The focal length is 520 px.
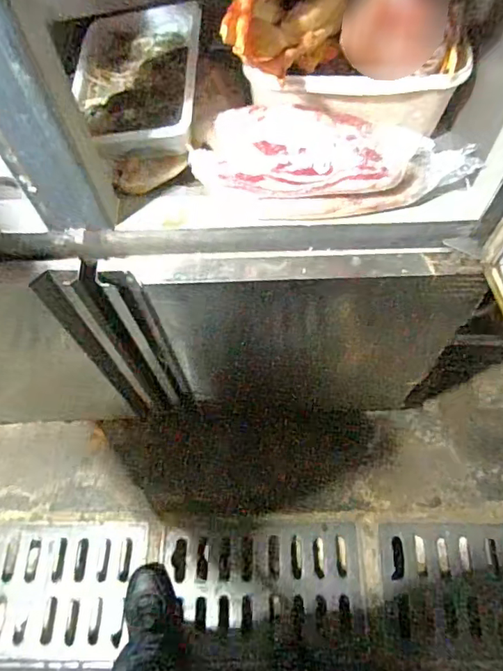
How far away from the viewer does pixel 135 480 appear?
143.3 cm

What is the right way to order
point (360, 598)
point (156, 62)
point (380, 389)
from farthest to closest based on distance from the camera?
point (380, 389) > point (360, 598) > point (156, 62)

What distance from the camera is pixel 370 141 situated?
0.630 m

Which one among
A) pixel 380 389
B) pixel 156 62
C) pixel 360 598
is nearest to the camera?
pixel 156 62

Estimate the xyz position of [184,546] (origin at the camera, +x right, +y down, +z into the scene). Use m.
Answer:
(-0.170, 0.542, 1.385)

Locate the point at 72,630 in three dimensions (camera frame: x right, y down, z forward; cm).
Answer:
(-43.3, 71.3, 132.7)

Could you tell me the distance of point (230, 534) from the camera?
55.49 inches

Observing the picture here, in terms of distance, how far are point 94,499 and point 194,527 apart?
0.278 metres

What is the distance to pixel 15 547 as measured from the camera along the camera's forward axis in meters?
1.389

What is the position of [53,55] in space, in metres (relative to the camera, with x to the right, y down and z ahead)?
(-0.195, -0.276, 0.506)

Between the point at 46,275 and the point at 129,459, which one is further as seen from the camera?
the point at 129,459

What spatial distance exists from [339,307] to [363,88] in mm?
891

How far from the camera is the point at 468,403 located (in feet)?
4.796

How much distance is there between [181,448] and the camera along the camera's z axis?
1447 mm

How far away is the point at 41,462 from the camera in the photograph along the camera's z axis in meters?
1.465

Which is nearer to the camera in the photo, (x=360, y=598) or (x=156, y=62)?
(x=156, y=62)

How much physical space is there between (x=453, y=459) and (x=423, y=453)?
0.090 metres

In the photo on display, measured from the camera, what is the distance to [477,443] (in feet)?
4.745

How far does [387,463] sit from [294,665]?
530mm

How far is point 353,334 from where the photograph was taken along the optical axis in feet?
4.950

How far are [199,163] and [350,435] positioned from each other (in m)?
1.017

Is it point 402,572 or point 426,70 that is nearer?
point 426,70

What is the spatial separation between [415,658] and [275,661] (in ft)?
1.127
